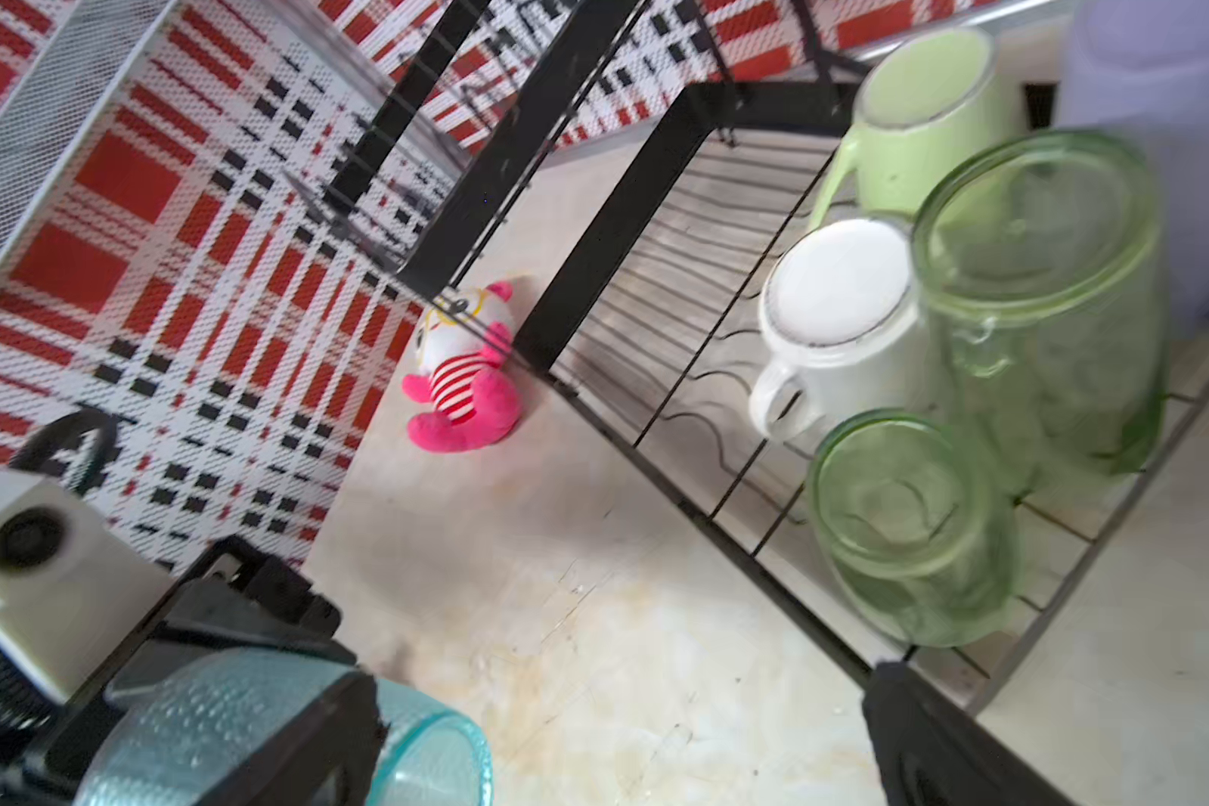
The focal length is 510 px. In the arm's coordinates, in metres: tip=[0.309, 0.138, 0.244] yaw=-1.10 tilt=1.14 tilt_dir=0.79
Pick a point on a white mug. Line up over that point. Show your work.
White mug: at (843, 328)
Where the gripper would land: (879, 757)
Error right in the image ≈ 0.046 m (as if seen from straight overhead; perspective puts the point's pixel left of the landing spot)
Error up in the image ≈ 0.161 m
Image right, in the arm's axes = (cos(yaw), sin(yaw)) = (cos(-1.10), sin(-1.10)) = (0.454, -0.891)
Image up, in the arm's axes = (-sin(yaw), cos(yaw)) = (0.891, 0.454)
Move = error right · image right + error up · image up = 0.046 · (0.454, -0.891) + 0.161 · (0.891, 0.454) = (0.164, 0.032) m
Goal = tip + move = (0.309, 0.138) + (0.164, 0.032) = (0.473, 0.170) m
Length of the move = √(0.164² + 0.032²) = 0.167 m
Lined up before the move (within 0.02 m)? 0.167 ≥ 0.02, so no
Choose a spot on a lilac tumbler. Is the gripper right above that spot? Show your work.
Lilac tumbler: at (1196, 66)
Where the gripper would land: (879, 757)
Error right in the image ≈ 0.163 m
Error up in the image ≈ 0.161 m
Image right, in the arm's axes = (cos(yaw), sin(yaw)) = (cos(-1.10), sin(-1.10)) = (0.454, -0.891)
Image up, in the arm's axes = (-sin(yaw), cos(yaw)) = (0.891, 0.454)
Move = error right · image right + error up · image up = 0.163 · (0.454, -0.891) + 0.161 · (0.891, 0.454) = (0.217, -0.072) m
Goal = tip + move = (0.309, 0.138) + (0.217, -0.072) = (0.526, 0.066) m
Length of the move = √(0.217² + (-0.072)²) = 0.229 m
Lined up (within 0.02 m)? 0.229 ≥ 0.02, so no
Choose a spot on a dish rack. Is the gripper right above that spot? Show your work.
Dish rack: at (637, 334)
Where the gripper would land: (879, 757)
Error right in the image ≈ -0.124 m
Error up in the image ≈ 0.310 m
Image right, in the arm's axes = (cos(yaw), sin(yaw)) = (cos(-1.10), sin(-1.10)) = (0.454, -0.891)
Image up, in the arm's axes = (-sin(yaw), cos(yaw)) = (0.891, 0.454)
Move = error right · image right + error up · image up = -0.124 · (0.454, -0.891) + 0.310 · (0.891, 0.454) = (0.220, 0.251) m
Goal = tip + move = (0.309, 0.138) + (0.220, 0.251) = (0.529, 0.389) m
Length of the move = √(0.220² + 0.251²) = 0.334 m
Lined up (within 0.02 m)? 0.334 ≥ 0.02, so no
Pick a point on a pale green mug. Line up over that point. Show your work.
Pale green mug: at (939, 107)
Where the gripper would land: (879, 757)
Error right in the image ≈ 0.111 m
Error up in the image ≈ 0.231 m
Image right, in the arm's axes = (cos(yaw), sin(yaw)) = (cos(-1.10), sin(-1.10)) = (0.454, -0.891)
Image up, in the arm's axes = (-sin(yaw), cos(yaw)) = (0.891, 0.454)
Move = error right · image right + error up · image up = 0.111 · (0.454, -0.891) + 0.231 · (0.891, 0.454) = (0.256, 0.006) m
Goal = tip + move = (0.309, 0.138) + (0.256, 0.006) = (0.565, 0.144) m
Length of the move = √(0.256² + 0.006²) = 0.256 m
Lined up before the move (within 0.02 m)? 0.256 ≥ 0.02, so no
